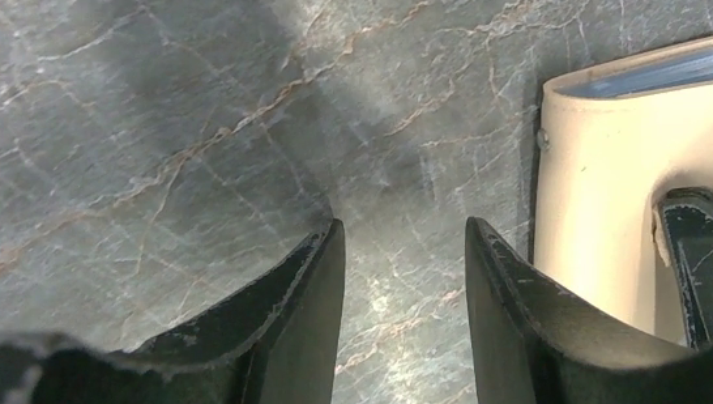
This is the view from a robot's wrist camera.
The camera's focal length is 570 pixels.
Q: Compute the depth of point (301, 89) in camera coordinates. (Unit: cm) A rough figure will do.
A: 13
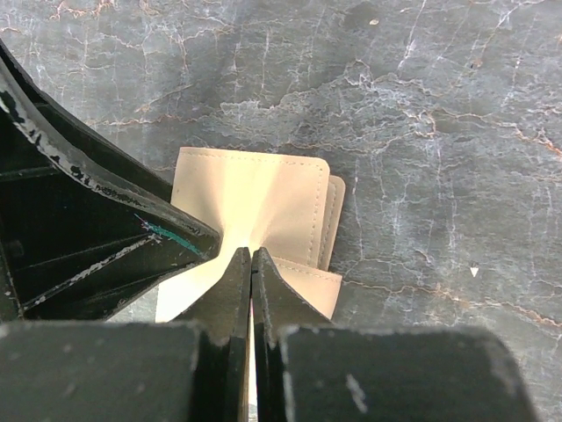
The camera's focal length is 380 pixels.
Q: Compute the depth of point (537, 171) in camera coordinates. (Unit: cm) A rough figure will do.
A: 15
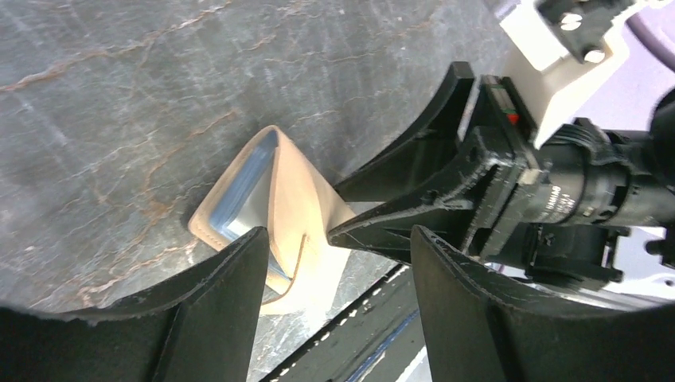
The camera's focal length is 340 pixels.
Q: Compute the depth of point (337, 68) in camera coordinates. (Unit: cm) A rough figure will do.
A: 25
